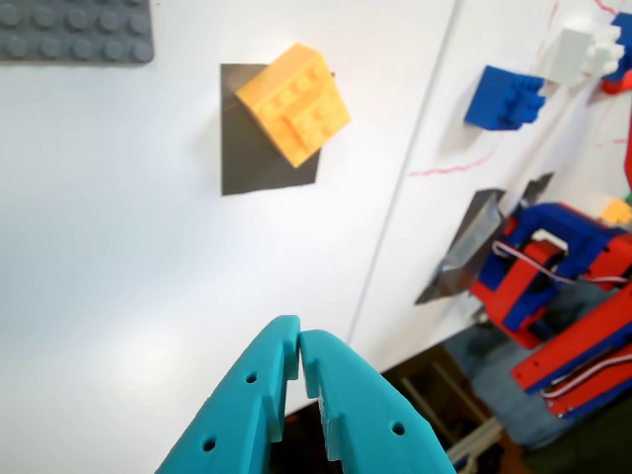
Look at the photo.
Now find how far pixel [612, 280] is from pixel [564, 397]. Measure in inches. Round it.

4 in

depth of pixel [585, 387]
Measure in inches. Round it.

10 in

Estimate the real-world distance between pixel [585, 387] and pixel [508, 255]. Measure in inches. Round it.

4 in

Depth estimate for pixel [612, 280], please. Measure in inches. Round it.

9 in

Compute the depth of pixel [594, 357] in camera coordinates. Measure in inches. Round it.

9 in

